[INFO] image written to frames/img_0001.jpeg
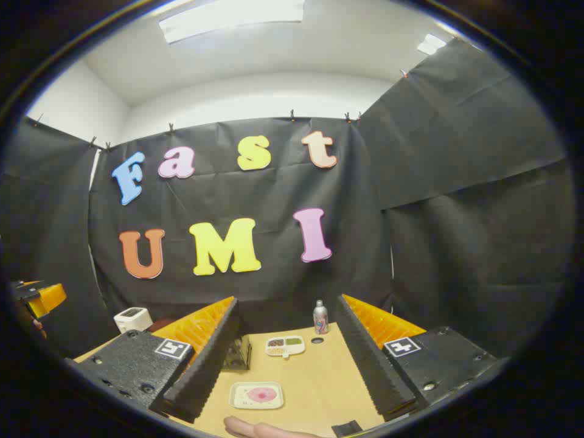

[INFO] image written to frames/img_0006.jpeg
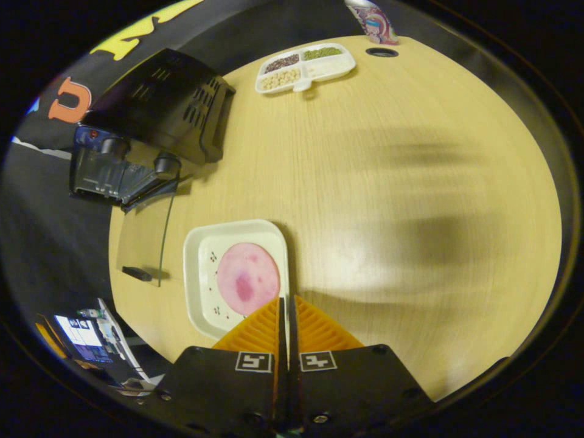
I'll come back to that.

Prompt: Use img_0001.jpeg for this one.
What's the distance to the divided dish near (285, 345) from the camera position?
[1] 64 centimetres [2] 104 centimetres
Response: [1]

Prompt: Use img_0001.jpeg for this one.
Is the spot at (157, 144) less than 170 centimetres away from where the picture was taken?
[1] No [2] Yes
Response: [2]

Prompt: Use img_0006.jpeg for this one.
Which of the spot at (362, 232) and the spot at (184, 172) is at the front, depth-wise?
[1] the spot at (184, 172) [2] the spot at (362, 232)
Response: [2]

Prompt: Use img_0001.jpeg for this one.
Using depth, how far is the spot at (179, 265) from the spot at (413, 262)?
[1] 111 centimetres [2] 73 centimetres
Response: [1]

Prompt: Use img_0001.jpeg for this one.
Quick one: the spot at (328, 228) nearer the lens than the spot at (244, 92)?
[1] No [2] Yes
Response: [2]

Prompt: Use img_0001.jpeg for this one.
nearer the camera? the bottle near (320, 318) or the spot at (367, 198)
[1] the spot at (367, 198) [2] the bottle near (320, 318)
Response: [2]

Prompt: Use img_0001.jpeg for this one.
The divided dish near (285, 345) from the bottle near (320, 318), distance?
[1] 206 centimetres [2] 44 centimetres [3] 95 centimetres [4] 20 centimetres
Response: [4]

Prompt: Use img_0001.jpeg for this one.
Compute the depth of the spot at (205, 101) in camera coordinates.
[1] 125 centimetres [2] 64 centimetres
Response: [1]

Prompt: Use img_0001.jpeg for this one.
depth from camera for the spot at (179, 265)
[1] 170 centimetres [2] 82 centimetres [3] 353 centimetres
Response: [2]

